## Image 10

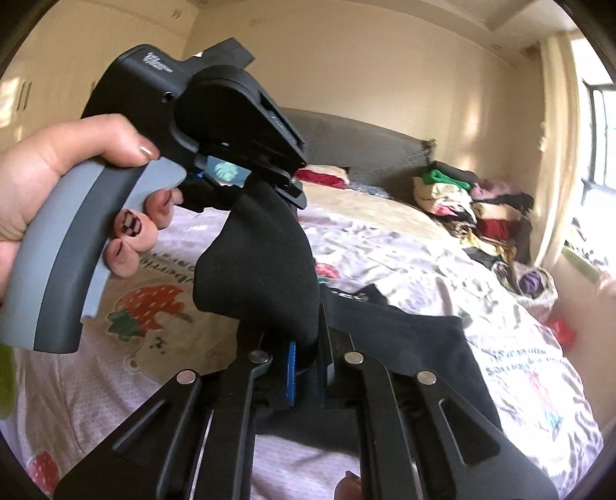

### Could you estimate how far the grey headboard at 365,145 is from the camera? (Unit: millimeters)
approximately 1850 mm

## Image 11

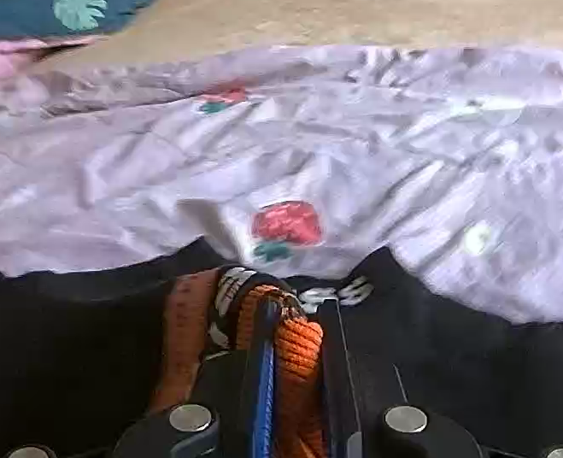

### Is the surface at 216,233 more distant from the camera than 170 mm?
yes

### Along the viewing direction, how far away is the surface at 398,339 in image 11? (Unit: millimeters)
approximately 292 mm

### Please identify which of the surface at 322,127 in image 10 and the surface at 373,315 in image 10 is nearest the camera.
the surface at 373,315 in image 10

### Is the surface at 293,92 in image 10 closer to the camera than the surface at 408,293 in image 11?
no

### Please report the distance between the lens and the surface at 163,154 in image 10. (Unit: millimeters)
approximately 99 mm

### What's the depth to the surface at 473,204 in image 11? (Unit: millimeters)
approximately 393 mm

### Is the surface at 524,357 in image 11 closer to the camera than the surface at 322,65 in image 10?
yes

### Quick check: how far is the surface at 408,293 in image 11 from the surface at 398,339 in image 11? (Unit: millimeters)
approximately 34 mm

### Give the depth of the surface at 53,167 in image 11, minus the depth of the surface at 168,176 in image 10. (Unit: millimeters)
413 mm

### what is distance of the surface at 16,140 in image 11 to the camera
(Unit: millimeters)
approximately 581 mm

